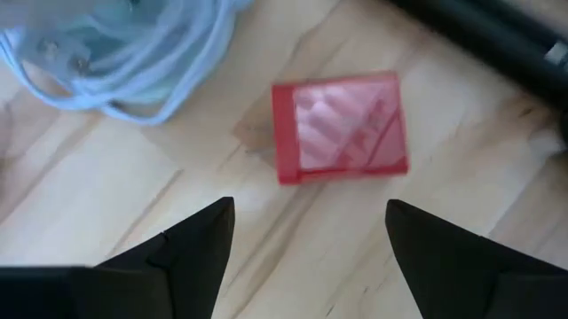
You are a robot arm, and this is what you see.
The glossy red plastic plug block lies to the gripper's right.
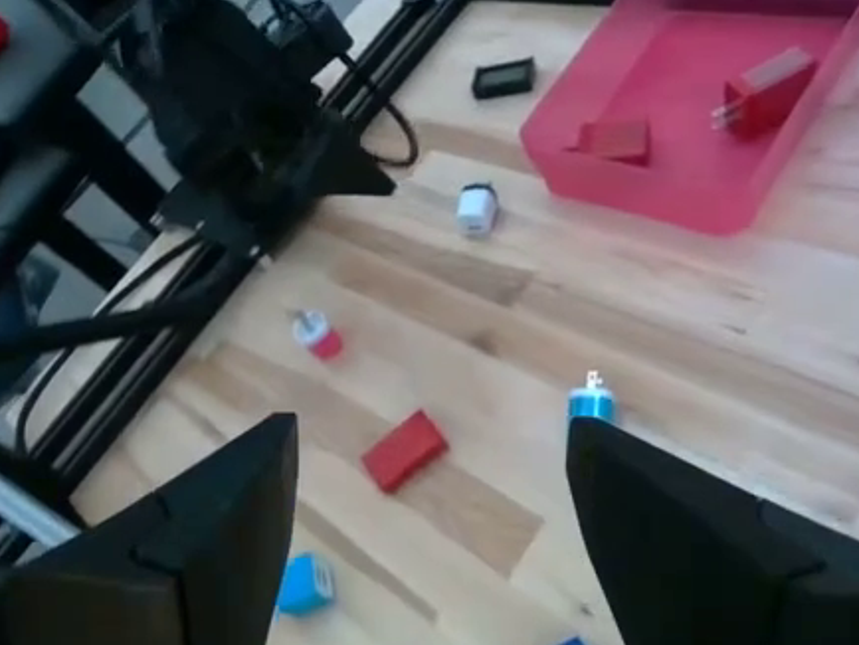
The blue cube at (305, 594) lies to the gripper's left.
